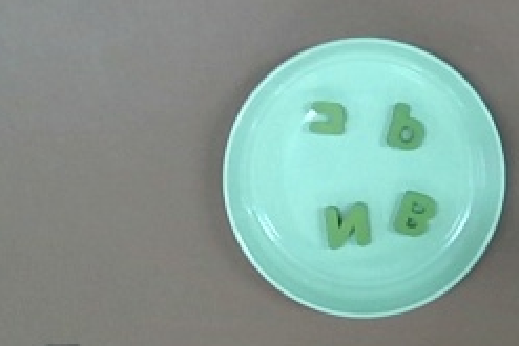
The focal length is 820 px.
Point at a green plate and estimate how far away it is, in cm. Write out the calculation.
Location: (261, 208)
Opposite edges: (223, 178), (505, 178)
Apparent span = 505 − 223 = 282 px
Actual span ≈ 20.0 cm
Distance = focal length × actual span / apparent span = 820 × 20.0 / 282 = 58.2 cm
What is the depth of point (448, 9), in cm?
60.2
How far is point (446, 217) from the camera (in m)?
0.601
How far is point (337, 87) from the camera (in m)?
0.594
